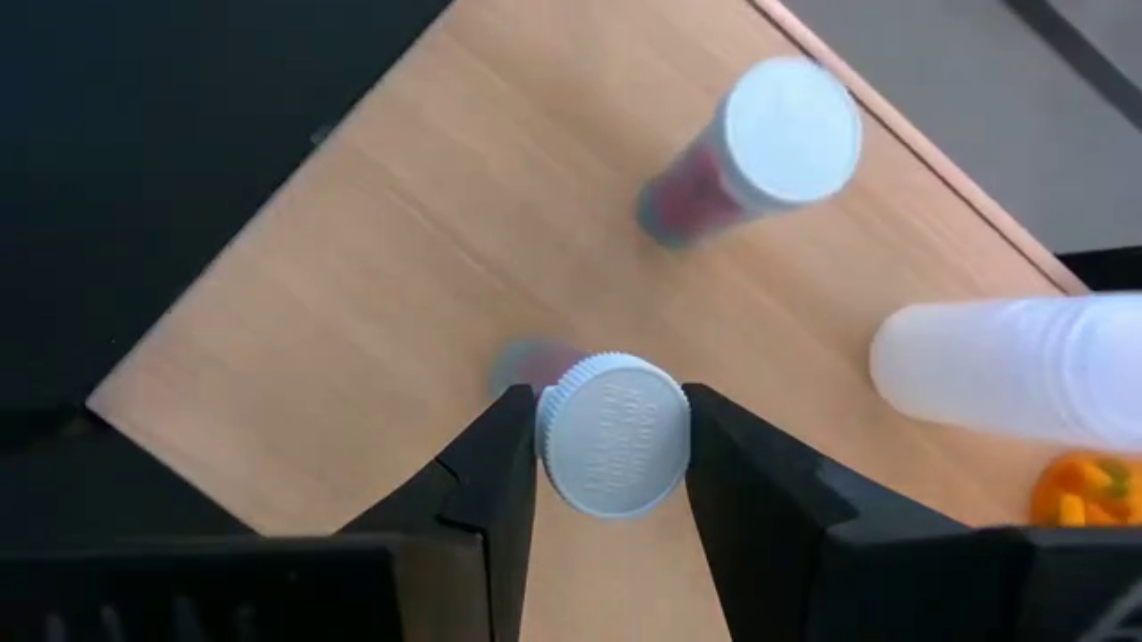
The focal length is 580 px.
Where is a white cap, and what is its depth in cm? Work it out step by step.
Position in the image: (612, 425)
Edges: (613, 353), (613, 518)
Size in the image = 518 - 353 = 165 px
Actual size ≈ 2.6 cm
Depth = focal length × actual size / size in the image = 580 × 2.6 / 165 = 9.1 cm
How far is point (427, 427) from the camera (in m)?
0.150
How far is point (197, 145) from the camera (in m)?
0.161
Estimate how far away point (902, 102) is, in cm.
116.8
